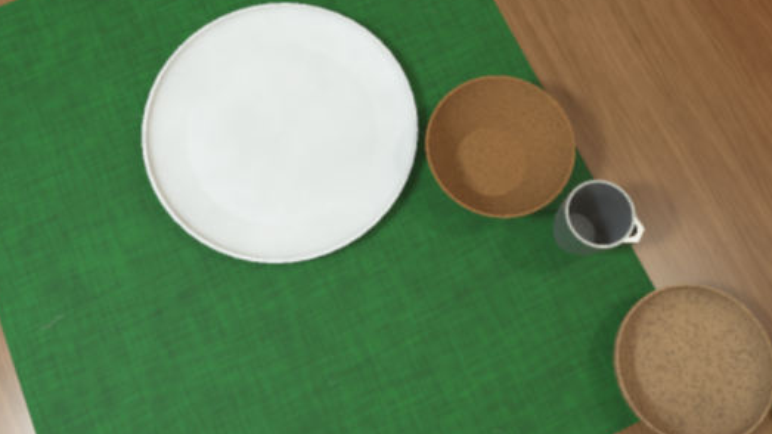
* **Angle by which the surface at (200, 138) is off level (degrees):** 0
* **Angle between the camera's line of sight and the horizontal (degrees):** 77
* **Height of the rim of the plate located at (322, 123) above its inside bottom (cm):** 1.4
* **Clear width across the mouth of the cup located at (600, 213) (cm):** 4.3
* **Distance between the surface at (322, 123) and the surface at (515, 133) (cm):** 15.1
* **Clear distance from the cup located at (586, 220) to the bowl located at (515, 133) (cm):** 0.6
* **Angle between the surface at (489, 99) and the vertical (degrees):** 32
